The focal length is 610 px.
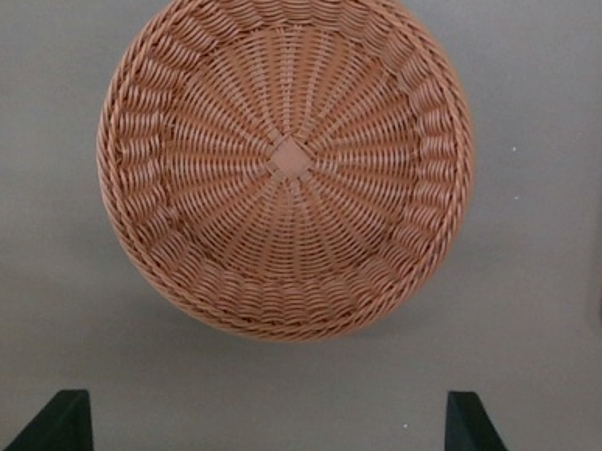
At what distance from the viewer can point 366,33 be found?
47.1cm

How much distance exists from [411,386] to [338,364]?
72 mm

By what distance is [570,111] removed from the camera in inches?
20.01

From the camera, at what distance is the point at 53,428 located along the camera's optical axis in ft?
0.428

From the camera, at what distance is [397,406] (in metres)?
0.567

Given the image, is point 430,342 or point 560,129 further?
point 430,342

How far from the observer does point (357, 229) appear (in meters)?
0.518

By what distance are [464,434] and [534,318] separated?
0.458 m

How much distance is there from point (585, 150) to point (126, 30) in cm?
40.7

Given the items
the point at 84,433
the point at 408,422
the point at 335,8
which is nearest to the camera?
the point at 84,433

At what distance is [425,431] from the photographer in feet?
1.875

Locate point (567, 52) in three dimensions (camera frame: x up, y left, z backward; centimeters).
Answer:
(14.7, -22.6, -49.9)

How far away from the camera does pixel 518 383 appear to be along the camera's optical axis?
1.834 ft

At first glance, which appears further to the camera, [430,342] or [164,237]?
[430,342]

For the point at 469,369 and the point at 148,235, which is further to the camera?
the point at 469,369

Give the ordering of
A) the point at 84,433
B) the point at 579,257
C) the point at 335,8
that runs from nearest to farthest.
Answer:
the point at 84,433, the point at 335,8, the point at 579,257

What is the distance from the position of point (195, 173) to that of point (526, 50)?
300 mm

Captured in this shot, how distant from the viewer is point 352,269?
0.518 m

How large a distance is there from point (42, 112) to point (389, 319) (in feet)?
1.168

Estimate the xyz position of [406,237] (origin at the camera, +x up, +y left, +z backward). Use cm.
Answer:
(-0.9, -8.8, -50.1)

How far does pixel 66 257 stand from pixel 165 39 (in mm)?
219

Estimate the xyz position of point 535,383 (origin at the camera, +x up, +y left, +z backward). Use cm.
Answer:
(-14.7, -21.9, -55.9)

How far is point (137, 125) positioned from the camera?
489mm
